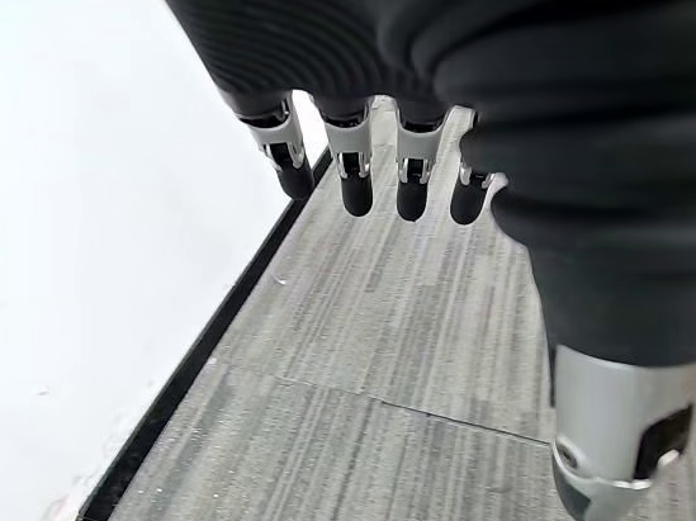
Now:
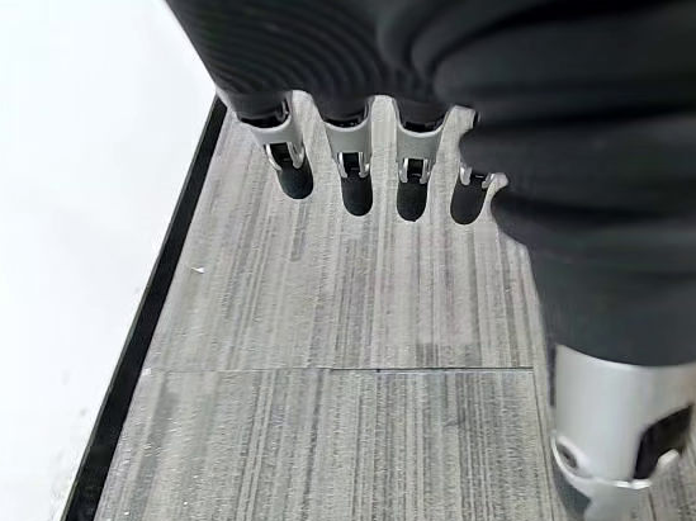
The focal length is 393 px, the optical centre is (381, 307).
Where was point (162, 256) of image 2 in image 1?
[254, 263]
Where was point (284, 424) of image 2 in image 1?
[326, 443]
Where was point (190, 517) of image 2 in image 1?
[216, 511]
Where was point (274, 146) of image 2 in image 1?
on the gripper
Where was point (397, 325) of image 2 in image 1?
[456, 375]
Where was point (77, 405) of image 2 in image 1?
[148, 374]
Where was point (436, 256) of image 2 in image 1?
[508, 319]
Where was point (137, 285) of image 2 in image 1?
[226, 282]
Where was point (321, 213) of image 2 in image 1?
[401, 256]
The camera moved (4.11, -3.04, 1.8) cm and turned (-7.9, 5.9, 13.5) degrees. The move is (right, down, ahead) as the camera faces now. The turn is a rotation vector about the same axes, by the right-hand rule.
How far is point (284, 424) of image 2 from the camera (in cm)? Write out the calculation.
Match in image 1: (326, 443)
Lens distortion: small
With the camera's turn undone = (326, 443) rotated by (7.9, -5.9, -13.5) degrees = (314, 400)
Shift in x = 314 - 284 = 30 px
Pixels from centre = 314 - 381 = -67 px
Depth = (focal length * move right - pixels from centre * move ahead) / shift = (393 * 4.11 - (-67) * 1.8) / 30 = (1615.23 - (-120.6)) / 30 = 1735.83 / 30 = 57.9 cm
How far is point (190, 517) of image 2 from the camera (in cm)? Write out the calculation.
Match in image 1: (216, 511)
Lens distortion: small
With the camera's turn undone = (216, 511) rotated by (7.9, -5.9, -13.5) degrees = (225, 489)
Shift in x = 225 - 190 = 35 px
Pixels from centre = 225 - 381 = -156 px
Depth = (focal length * move right - pixels from centre * move ahead) / shift = (393 * 4.11 - (-156) * 1.8) / 35 = (1615.23 - (-280.8)) / 35 = 1896.03 / 35 = 54.2 cm
